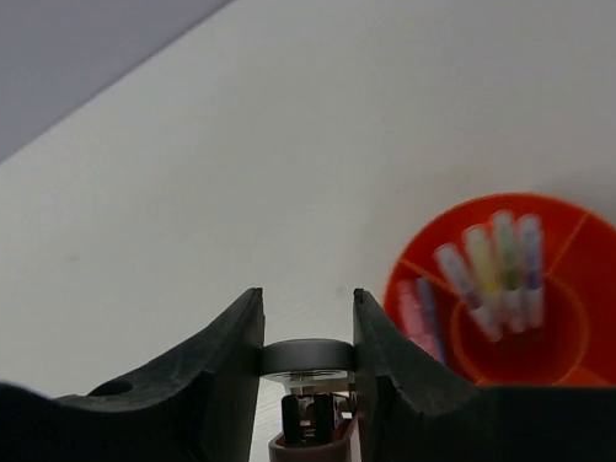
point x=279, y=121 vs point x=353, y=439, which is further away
point x=279, y=121
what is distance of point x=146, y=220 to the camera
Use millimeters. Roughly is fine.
461 mm
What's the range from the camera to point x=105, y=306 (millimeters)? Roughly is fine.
461 mm
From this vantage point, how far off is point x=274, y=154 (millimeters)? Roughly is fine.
427 mm
